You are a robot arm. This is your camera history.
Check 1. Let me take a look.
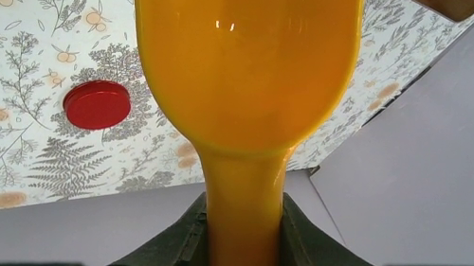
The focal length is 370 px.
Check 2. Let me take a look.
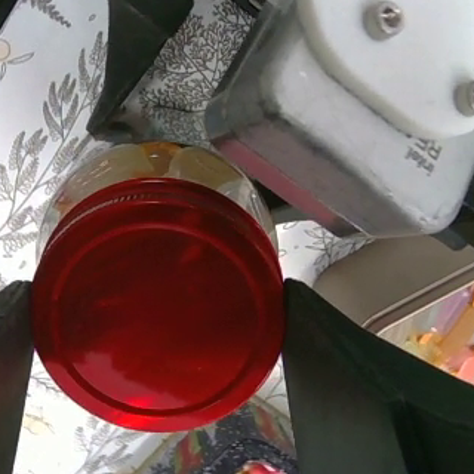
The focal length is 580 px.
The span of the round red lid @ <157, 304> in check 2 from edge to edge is 5.7 cm.
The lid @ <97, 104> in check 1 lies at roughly 36.6 cm from the camera.
